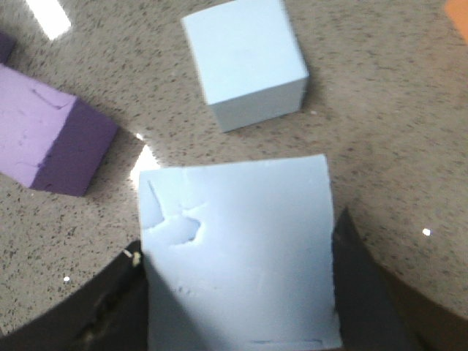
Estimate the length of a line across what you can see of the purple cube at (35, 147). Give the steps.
True span ≈ 5.6 cm
Endpoints: (21, 182), (60, 92)
Apparent span = √((60 - 21)² + (182 - 92)²) = 98 px
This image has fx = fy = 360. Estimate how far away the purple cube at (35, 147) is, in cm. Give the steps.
Distance from the camera = focal length · true span / apparent span = 360 · 5.6 / 98 = 20.6 cm
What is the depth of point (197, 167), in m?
0.116
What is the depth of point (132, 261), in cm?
9.8
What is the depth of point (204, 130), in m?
0.263
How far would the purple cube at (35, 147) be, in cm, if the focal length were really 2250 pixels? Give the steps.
Distance from the camera = focal length · true span / apparent span = 2250 · 5.6 / 98 = 128.6 cm
